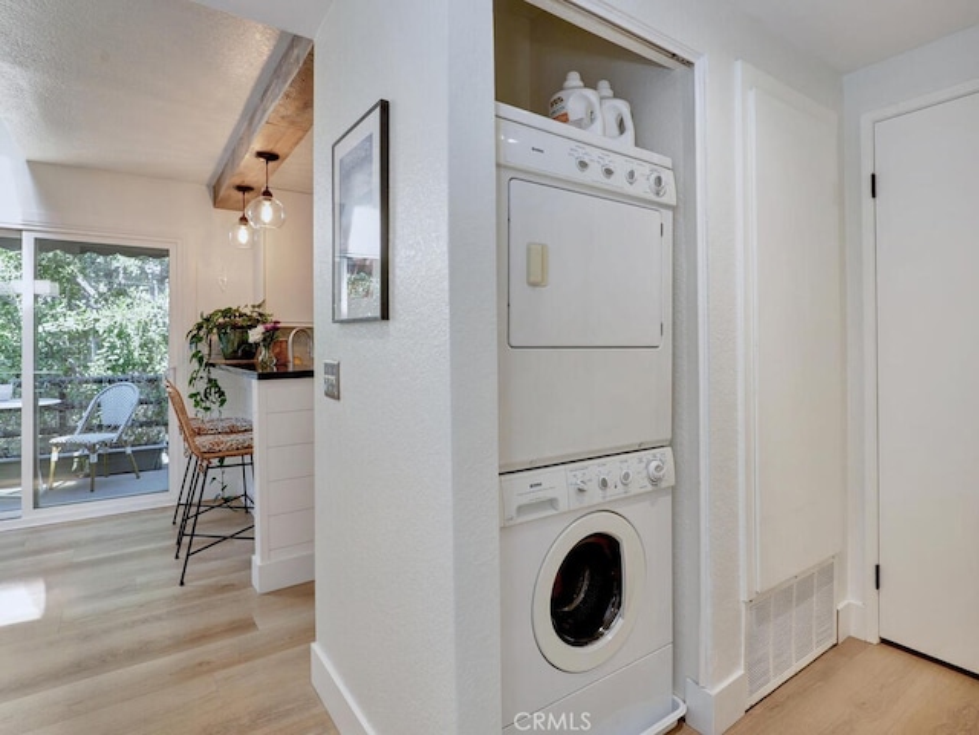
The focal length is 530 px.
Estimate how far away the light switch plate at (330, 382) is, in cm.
175.5
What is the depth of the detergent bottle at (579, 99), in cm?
159.3
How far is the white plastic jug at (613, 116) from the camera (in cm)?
165.9
